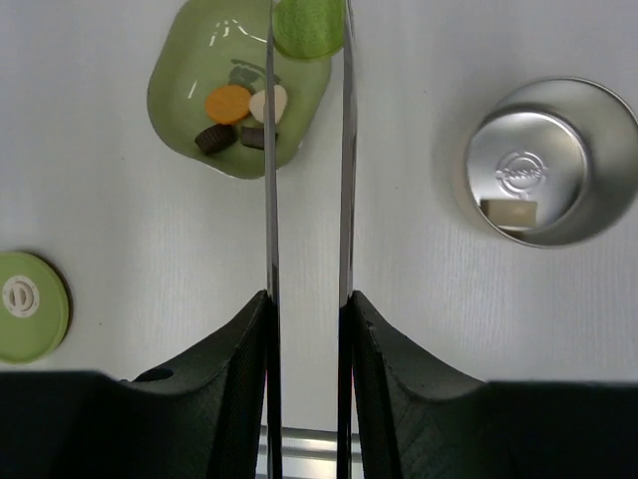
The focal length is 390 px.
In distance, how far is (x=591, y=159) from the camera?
30.4cm

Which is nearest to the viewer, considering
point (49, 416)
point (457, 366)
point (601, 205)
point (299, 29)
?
point (49, 416)

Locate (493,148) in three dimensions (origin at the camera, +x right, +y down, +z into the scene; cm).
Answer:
(14.5, -7.9, 32.2)

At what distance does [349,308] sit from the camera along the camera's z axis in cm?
12.4

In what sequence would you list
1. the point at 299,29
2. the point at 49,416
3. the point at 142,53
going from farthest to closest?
the point at 142,53 → the point at 299,29 → the point at 49,416

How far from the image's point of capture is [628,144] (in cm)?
27.2

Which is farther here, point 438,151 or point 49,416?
point 438,151

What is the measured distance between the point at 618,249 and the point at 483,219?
13.2 cm

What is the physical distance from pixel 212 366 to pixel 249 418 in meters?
0.013

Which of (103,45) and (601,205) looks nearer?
(601,205)

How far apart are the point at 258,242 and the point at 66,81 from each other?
249 millimetres

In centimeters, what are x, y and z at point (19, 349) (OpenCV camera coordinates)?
(-30.8, 11.0, 39.6)

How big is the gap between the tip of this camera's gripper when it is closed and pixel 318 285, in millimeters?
206

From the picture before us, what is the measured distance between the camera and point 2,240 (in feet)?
1.311

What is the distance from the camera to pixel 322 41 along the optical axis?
20.0 centimetres

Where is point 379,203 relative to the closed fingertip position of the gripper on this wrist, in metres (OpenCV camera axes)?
(0.056, -0.055, 0.192)

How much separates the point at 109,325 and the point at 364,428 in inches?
14.86

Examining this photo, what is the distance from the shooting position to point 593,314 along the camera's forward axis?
32.0 centimetres

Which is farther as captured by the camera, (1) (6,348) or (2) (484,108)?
(1) (6,348)

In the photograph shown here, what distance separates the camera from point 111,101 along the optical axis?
0.371 metres

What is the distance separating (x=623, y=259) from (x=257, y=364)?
0.346 meters

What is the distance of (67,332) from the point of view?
39.6 centimetres

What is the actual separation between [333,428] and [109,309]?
24.8cm

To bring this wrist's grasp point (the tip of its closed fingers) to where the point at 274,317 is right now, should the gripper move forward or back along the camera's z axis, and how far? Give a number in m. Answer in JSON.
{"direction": "back", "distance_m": 0.029}

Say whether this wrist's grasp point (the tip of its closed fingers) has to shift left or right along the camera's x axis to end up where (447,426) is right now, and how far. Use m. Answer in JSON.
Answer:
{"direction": "right", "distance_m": 0.018}

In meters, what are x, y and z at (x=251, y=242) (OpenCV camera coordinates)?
(-0.062, 0.000, 0.361)

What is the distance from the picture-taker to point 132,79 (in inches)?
14.44
